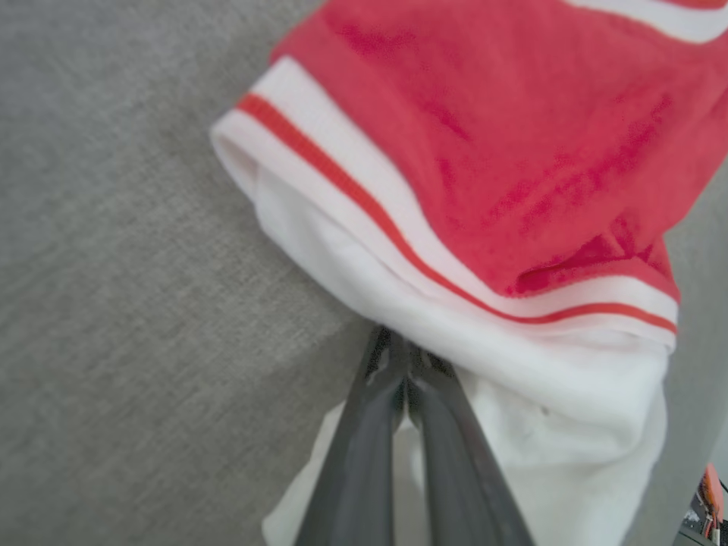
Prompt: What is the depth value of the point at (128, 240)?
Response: 8.7 cm.

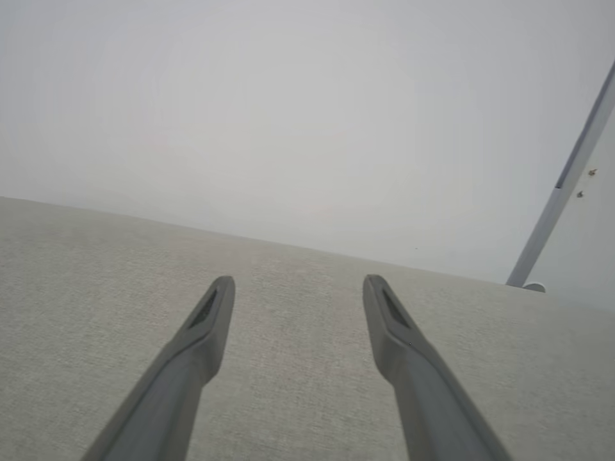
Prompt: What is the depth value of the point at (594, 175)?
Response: 49.7 cm.

